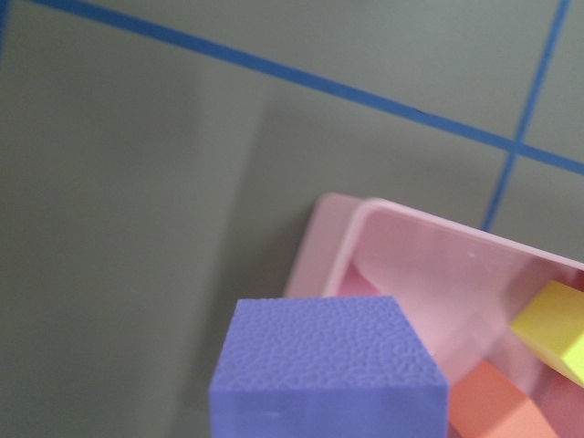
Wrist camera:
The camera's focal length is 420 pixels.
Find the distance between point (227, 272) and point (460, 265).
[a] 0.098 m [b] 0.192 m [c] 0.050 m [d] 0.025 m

b

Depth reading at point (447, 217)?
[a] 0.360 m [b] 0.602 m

a

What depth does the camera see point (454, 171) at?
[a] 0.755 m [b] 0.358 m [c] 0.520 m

b

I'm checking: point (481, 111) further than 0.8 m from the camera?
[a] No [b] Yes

a

